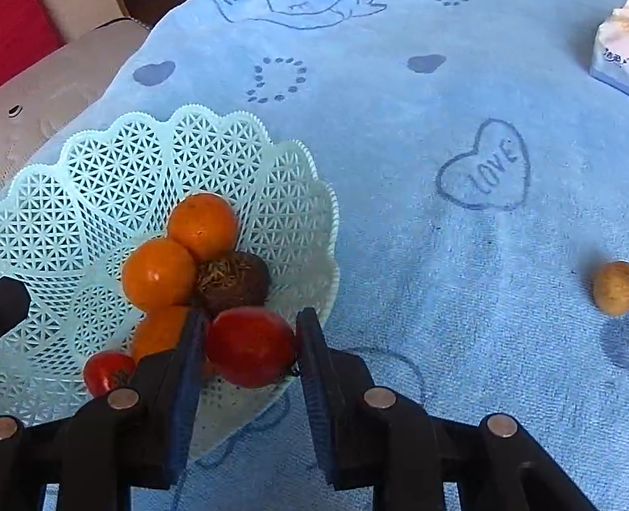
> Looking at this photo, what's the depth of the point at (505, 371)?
163 millimetres
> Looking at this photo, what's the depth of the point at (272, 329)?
113 millimetres
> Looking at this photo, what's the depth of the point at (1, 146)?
1163 millimetres
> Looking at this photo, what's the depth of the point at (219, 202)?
212 millimetres
